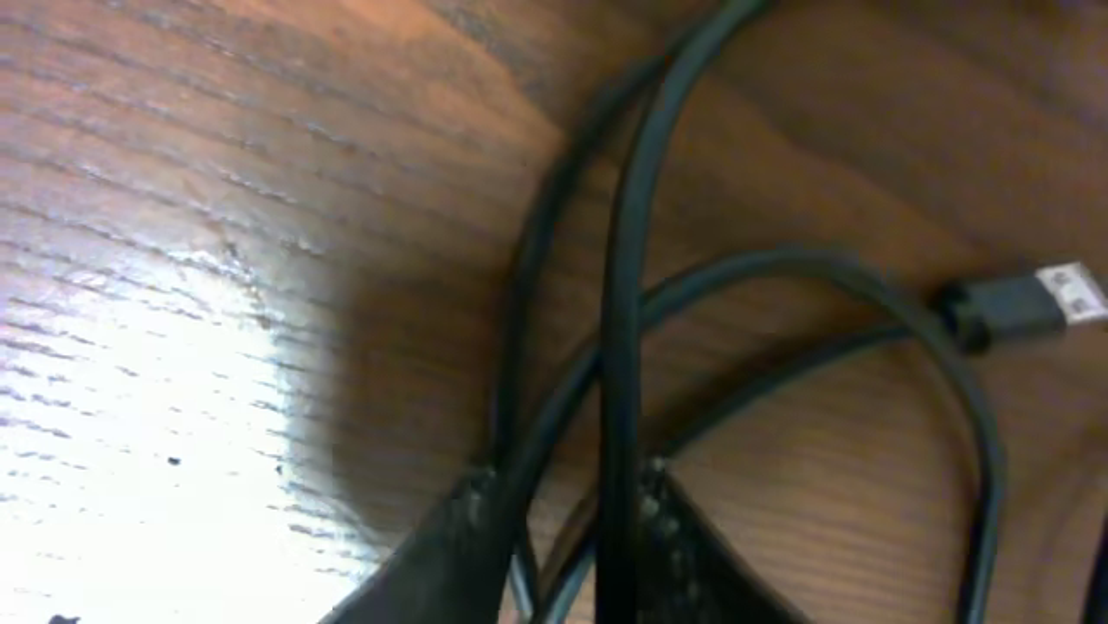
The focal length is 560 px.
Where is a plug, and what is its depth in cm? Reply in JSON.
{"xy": [1022, 304], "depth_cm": 11.3}
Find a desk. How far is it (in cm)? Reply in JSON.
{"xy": [156, 382], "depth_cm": 8.2}
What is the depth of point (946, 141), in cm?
10.7
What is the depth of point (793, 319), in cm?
10.7
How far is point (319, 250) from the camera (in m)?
0.084
